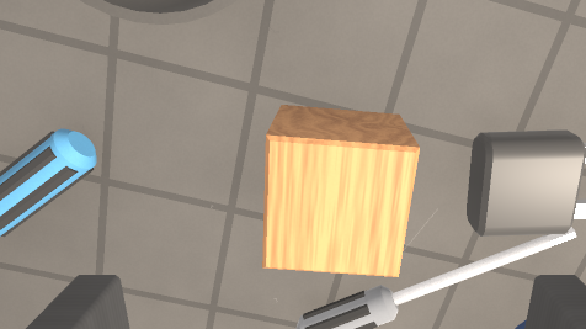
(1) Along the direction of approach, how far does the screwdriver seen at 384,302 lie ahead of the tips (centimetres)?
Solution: 5.5 centimetres
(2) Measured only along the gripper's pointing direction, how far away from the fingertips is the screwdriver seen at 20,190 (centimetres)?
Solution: 5.1 centimetres
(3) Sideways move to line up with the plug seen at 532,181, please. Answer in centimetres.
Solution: 6.9 centimetres to the right
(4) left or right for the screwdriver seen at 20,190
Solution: Left
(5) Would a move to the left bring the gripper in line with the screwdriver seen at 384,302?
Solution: No
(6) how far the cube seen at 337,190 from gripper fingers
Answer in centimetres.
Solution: 3.6 centimetres
